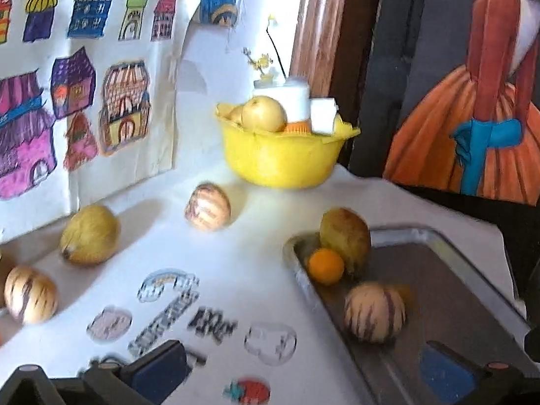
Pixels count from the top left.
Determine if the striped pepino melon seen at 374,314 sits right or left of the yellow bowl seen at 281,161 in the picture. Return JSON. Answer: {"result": "right"}
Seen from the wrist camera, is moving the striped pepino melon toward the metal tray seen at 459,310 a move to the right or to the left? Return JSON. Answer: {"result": "right"}
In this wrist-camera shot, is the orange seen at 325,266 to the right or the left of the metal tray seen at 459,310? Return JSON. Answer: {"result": "left"}
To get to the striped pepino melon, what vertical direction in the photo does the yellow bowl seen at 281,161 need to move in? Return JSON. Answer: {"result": "down"}
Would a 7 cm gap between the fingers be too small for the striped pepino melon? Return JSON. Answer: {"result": false}
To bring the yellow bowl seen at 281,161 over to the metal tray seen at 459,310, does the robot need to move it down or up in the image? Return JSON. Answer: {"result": "down"}
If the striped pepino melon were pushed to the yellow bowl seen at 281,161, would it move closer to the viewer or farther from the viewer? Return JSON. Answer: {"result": "farther"}
